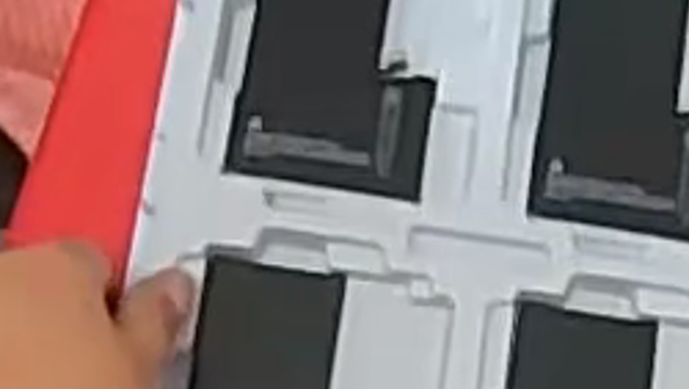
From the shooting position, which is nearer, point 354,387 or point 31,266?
point 31,266

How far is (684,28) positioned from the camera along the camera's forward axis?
0.568 m

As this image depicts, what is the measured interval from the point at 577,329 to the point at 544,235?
0.104ft

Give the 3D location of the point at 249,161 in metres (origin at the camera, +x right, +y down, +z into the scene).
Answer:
(-0.031, -0.011, 0.544)

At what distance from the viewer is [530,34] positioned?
22.07 inches

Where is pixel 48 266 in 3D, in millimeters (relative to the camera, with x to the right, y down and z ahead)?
(-84, 20, 468)

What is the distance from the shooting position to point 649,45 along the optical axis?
0.565 m

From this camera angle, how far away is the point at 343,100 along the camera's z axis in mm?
555

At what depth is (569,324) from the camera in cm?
53.4

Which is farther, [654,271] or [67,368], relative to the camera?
[654,271]

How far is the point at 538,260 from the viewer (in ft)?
1.751

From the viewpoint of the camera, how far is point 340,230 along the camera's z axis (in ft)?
1.761

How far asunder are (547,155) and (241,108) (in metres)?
0.102

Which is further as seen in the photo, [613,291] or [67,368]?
[613,291]

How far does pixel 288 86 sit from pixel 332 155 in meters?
0.029

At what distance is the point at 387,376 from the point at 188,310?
0.066 metres

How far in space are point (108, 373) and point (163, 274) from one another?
7.3 cm

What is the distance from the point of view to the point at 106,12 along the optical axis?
0.584 metres

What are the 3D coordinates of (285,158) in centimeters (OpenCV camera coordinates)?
(-1.9, -1.2, 54.6)

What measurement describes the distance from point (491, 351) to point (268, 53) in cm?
12.6

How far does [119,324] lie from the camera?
1.548 ft
